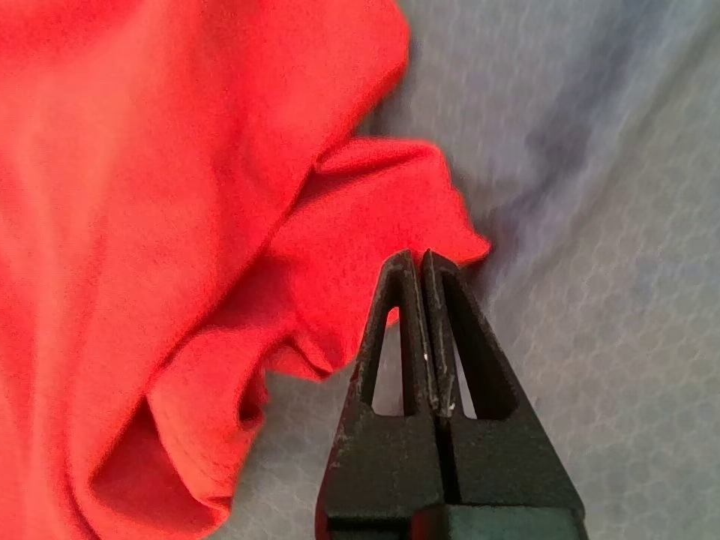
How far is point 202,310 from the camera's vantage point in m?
0.13

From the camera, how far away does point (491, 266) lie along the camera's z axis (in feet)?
0.46

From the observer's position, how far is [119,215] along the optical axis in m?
0.12

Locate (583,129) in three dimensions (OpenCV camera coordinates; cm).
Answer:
(6.3, -4.0, 13.4)

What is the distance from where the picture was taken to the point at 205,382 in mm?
126

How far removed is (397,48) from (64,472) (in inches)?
5.94

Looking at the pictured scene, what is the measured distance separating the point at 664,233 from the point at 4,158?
18.9 centimetres

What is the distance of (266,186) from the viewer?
129mm

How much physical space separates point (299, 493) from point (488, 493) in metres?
0.09

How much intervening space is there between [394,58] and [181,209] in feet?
0.22

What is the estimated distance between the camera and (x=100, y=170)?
0.409 feet

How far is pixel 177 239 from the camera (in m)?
0.12

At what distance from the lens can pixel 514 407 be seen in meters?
0.08

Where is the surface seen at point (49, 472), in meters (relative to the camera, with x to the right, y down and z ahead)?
(-0.088, 0.057, 0.138)

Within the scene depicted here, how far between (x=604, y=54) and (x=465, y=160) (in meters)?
0.05

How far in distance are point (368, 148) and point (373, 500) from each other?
8.6 cm

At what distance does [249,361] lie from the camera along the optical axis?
0.423 feet

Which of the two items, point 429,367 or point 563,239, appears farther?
point 563,239

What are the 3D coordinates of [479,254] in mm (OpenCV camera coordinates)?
(34, -4, 136)
